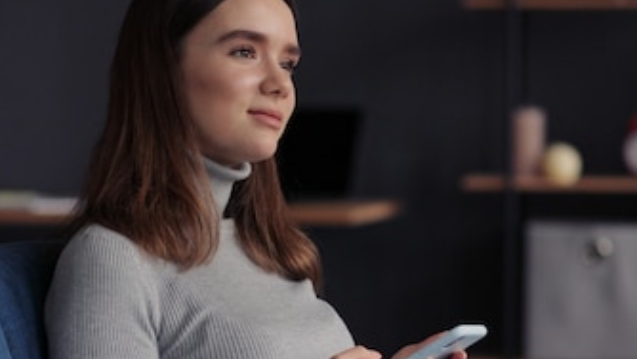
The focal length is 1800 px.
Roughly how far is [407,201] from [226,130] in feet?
9.59

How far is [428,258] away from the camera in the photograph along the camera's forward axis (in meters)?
5.02

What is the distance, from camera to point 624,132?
4965 mm

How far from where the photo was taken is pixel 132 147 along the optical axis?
209 centimetres

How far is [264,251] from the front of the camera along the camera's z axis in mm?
2220

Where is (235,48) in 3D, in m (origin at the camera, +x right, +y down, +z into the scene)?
(-0.10, -0.15, 2.13)

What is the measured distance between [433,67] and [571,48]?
1.24 feet

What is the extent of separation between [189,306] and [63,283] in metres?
0.15

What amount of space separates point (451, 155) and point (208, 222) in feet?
9.64

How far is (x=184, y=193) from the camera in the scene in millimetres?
2078

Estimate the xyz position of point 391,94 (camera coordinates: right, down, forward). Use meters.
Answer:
(0.20, -0.24, 5.02)

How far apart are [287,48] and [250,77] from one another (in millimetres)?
81

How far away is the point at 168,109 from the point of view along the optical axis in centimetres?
210

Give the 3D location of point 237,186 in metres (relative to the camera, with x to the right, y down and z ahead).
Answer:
(-0.10, 0.01, 2.30)

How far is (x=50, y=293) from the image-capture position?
1988mm

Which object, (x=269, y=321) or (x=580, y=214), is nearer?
(x=269, y=321)

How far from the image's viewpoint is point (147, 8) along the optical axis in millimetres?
2128

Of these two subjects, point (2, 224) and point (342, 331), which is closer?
point (342, 331)

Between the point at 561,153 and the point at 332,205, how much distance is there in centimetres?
62

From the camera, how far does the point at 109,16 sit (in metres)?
5.13

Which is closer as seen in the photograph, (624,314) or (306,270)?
(306,270)
